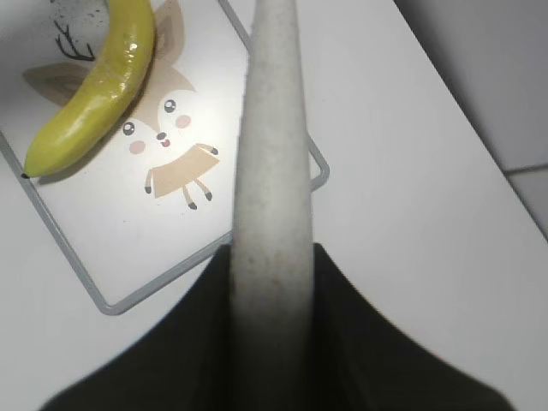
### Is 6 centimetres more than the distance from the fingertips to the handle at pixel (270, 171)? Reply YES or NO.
YES

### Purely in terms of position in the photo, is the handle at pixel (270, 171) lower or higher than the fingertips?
higher

